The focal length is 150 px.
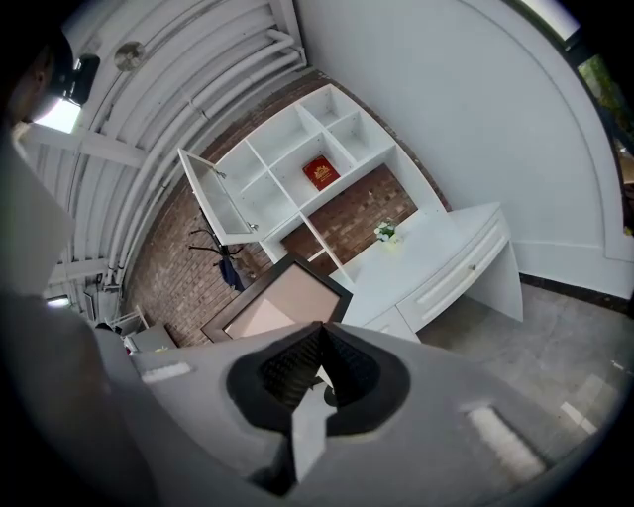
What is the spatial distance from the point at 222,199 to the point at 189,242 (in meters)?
0.997

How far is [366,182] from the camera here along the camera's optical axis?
107.2cm

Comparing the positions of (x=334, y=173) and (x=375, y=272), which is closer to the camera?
(x=375, y=272)

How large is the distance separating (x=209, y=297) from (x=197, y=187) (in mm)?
1191

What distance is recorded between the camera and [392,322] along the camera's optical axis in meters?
0.452

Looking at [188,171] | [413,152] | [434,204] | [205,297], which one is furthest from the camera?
[205,297]

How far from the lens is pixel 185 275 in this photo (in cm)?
131.3

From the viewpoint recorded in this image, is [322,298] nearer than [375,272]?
Yes

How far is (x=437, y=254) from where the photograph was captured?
0.495m

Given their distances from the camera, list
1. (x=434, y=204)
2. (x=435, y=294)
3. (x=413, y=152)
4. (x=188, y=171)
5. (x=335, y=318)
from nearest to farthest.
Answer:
(x=335, y=318), (x=435, y=294), (x=188, y=171), (x=434, y=204), (x=413, y=152)

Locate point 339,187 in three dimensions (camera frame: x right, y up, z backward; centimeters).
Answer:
(13.1, 39.7, -90.9)

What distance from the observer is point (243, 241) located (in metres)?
0.686

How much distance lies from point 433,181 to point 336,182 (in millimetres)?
940

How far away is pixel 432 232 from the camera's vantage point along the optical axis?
0.679 meters

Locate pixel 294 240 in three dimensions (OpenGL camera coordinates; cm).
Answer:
(-18.7, 7.6, -115.6)

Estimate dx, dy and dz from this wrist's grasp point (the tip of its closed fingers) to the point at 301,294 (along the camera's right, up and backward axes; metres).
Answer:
(-0.016, -0.007, -0.088)

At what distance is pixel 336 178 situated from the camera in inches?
38.70

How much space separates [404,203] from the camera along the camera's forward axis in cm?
105.1

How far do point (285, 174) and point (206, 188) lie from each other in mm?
536

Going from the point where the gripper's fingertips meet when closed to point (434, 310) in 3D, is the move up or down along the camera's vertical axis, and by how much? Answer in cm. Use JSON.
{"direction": "down", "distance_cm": 16.3}

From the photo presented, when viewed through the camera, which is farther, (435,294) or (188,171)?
(188,171)

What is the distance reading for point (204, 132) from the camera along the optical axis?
1.025m

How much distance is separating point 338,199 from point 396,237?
51.0cm

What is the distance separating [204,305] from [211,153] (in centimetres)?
159.0

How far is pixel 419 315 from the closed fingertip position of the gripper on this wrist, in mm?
522

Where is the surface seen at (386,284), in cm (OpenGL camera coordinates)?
(28.2, -14.4, -58.0)

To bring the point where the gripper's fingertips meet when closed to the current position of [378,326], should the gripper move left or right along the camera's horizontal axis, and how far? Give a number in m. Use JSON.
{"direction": "right", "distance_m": 0.212}
